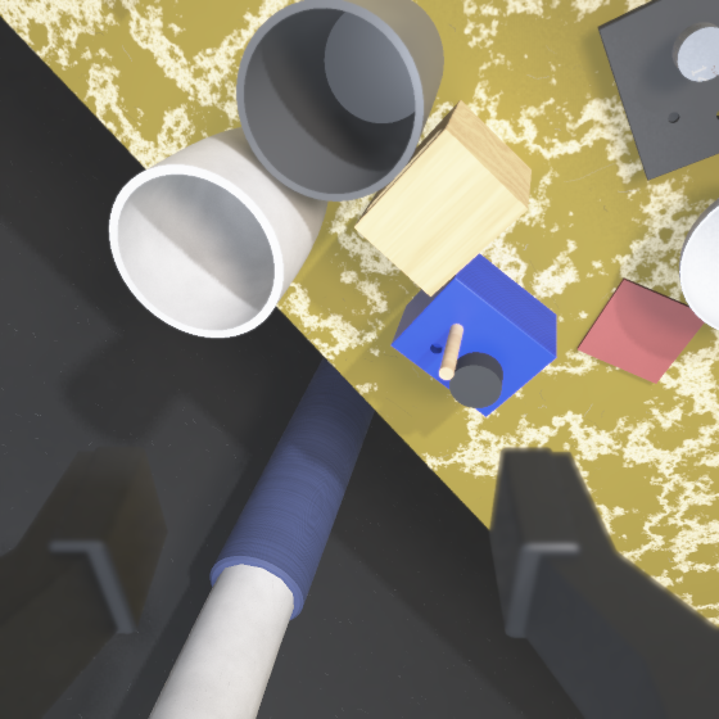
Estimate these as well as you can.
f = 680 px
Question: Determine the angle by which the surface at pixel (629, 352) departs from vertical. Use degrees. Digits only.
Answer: 90

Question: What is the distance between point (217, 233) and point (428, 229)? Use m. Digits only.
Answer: 0.125

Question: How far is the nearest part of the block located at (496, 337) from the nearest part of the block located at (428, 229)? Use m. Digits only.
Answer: 0.004

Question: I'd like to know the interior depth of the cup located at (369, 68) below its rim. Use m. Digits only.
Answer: 0.103

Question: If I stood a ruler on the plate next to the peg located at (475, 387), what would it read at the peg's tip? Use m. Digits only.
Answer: 0.014

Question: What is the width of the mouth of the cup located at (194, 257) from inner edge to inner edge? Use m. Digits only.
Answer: 0.076

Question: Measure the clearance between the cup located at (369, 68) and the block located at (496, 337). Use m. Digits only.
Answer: 0.074

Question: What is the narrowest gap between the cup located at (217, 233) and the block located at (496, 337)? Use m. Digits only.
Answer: 0.072

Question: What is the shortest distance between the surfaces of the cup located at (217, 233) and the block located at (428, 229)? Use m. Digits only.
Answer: 0.019

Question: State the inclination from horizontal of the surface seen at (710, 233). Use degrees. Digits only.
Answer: 35

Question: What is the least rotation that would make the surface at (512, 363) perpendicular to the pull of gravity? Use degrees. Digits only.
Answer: 0

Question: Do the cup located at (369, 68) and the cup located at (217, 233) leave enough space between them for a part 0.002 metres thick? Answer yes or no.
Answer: yes

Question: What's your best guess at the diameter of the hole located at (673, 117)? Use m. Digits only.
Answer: 0.005

